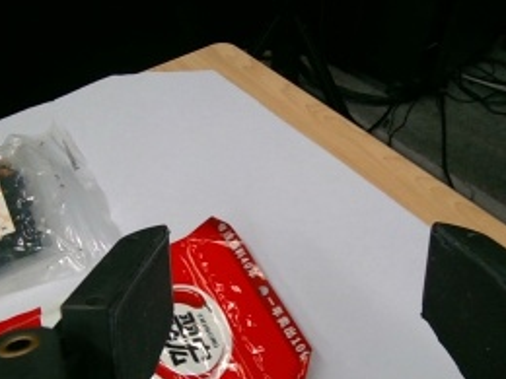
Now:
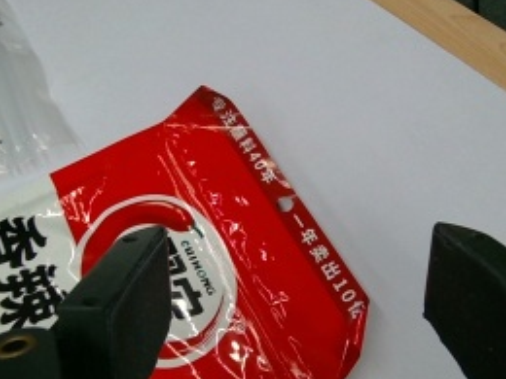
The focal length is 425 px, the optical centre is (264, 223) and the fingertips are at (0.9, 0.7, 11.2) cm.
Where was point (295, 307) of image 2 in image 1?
[268, 355]
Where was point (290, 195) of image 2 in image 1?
[267, 285]
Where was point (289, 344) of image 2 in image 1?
out of view
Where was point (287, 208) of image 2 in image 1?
[264, 293]
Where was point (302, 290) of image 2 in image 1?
[272, 344]
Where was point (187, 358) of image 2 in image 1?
out of view
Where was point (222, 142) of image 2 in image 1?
[224, 251]
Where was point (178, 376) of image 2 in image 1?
out of view
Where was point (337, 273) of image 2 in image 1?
[294, 333]
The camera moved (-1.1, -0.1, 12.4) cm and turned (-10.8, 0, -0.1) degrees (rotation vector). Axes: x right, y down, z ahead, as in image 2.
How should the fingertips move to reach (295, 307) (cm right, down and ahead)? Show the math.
Match in image 1: (268, 355)
Lens distortion: small
Without the rotation = (268, 355) rotated by (10.8, 0, 0.1) degrees = (268, 271)
Parallax in y = 271 - 307 = -36 px
Pixels from centre = 271 - 223 = 48 px
Depth = (focal length * move down - pixels from centre * move ahead) / parallax = (425 * (-0.1) - 48 * 12.4) / (-36) = (-42.5 - 595.2) / (-36) = -637.7 / (-36) = 17.7 cm
Right of the camera = (x - centre x) * depth / focal length = (295 - 264) * 17.7 / 425 = 1.3 cm
Down from the camera = (y - centre y) * depth / focal length = (307 - 223) * 17.7 / 425 = 3.5 cm
Offset = (right, down, depth) - fingertips = (1.3, 3.5, 17.7) - (0.9, 0.7, 11.2) = (0.4, 2.8, 6.5) cm
Between the fingers? no
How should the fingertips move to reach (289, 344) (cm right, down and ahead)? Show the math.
Match in image 1: out of view, so can't triangulate
Depth by eye ≈ 17.3 cm
Right of the camera = (x - centre x) * depth / focal length = (289 - 264) * 17.3 / 425 = 1.0 cm
Down from the camera = (y - centre y) * depth / focal length = (344 - 223) * 17.3 / 425 = 4.9 cm
Offset = (right, down, depth) - fingertips = (1.0, 4.9, 17.3) - (0.9, 0.7, 11.2) = (0.1, 4.2, 6.1) cm
Between the fingers? no
